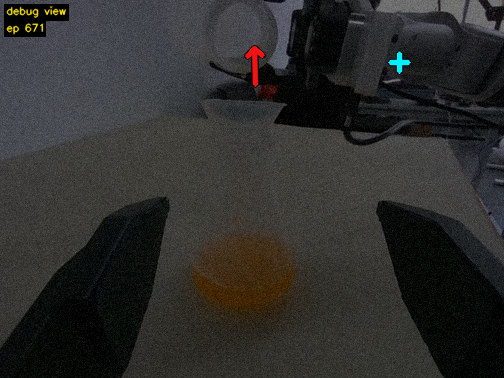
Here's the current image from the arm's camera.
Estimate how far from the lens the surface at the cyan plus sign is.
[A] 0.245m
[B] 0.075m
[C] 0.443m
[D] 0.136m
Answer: [A] 0.245m
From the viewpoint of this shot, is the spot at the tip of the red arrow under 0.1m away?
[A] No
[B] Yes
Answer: [A] No
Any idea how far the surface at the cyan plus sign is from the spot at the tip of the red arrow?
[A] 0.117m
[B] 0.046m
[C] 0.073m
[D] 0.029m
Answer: [A] 0.117m
